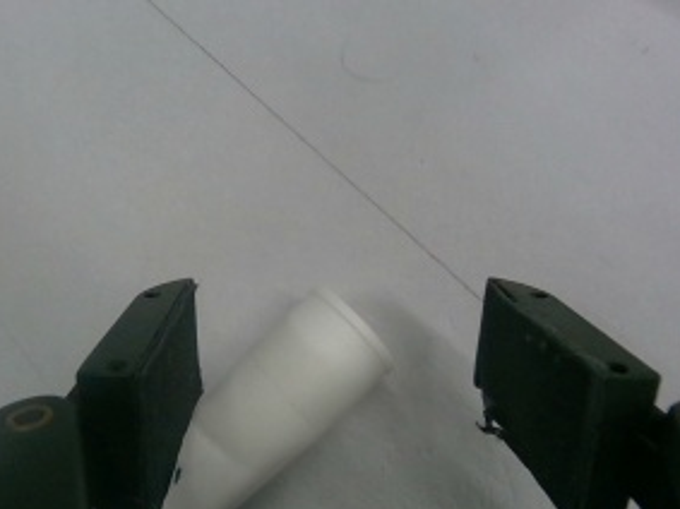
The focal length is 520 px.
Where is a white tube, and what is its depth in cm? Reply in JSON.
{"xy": [320, 361], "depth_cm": 10.3}
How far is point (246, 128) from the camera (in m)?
0.147
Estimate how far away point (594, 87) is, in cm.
14.3
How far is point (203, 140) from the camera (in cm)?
14.7
